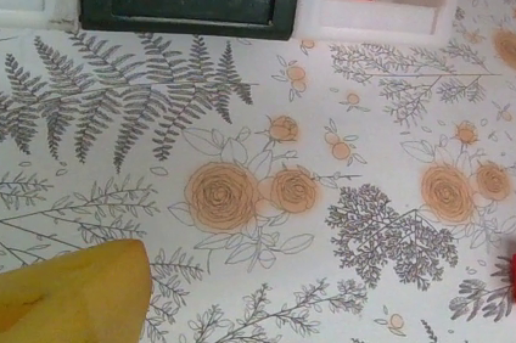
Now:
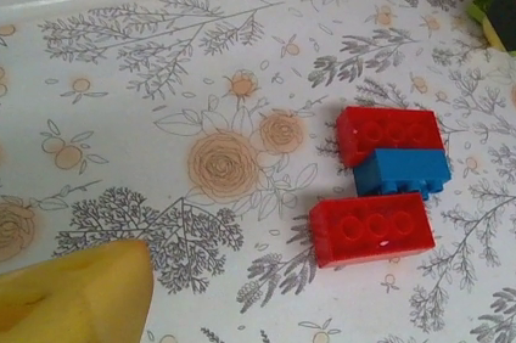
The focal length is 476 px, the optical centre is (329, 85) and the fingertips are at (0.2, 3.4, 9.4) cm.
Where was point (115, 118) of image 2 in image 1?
[373, 131]
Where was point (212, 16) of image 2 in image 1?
[447, 71]
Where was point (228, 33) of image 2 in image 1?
[458, 88]
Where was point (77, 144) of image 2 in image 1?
[347, 142]
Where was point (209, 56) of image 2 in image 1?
[443, 103]
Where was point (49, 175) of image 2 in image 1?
[327, 160]
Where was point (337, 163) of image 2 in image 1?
out of view
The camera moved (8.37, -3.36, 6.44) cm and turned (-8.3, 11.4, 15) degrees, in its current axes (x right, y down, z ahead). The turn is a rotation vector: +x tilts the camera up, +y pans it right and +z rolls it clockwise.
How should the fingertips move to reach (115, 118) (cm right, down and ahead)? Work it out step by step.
In image 1: (373, 131)
Lens distortion: small
With the camera's turn undone = (373, 131) rotated by (8.3, -11.4, -15) degrees = (280, 62)
Shift in x = 280 − 115 = 165 px
Pixels from centre = 280 − 329 = -49 px
Depth = (focal length × move right − pixels from centre × move ahead) / shift = (476 × 8.37 − (-49) × 6.44) / 165 = (3984.12 − (-315.56)) / 165 = 4299.68 / 165 = 26.1 cm
Right of the camera = (x − centre x) × depth / focal length = (115 − 329) × 26.1 / 476 = -11.7 cm
Down from the camera = (y − centre y) × depth / focal length = (118 − 85) × 26.1 / 476 = 1.8 cm
Offset = (right, down, depth) − fingertips = (-11.7, 1.8, 26.1) − (0.2, 3.4, 9.4) = (-11.9, -1.6, 16.7) cm
Would the fingertips close on that exact spot? no
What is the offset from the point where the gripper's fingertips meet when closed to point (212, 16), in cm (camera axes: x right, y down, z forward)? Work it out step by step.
In image 1: (447, 71)
Lens distortion: small
With the camera's turn undone = (447, 71) rotated by (8.3, -11.4, -15) degrees = (336, -15)
Shift in x = 336 − 212 = 124 px
Pixels from centre = 336 − 329 = 7 px
Depth = (focal length × move right − pixels from centre × move ahead) / shift = (476 × 8.37 − 7 × 6.44) / 124 = (3984.12 − 45.08) / 124 = 3939.04 / 124 = 31.8 cm
Right of the camera = (x − centre x) × depth / focal length = (212 − 329) × 31.8 / 476 = -7.8 cm
Down from the camera = (y − centre y) × depth / focal length = (16 − 85) × 31.8 / 476 = -4.6 cm
Offset = (right, down, depth) − fingertips = (-7.8, -4.6, 31.8) − (0.2, 3.4, 9.4) = (-8.0, -8.0, 22.4) cm
Would the fingertips close on that exact spot? no
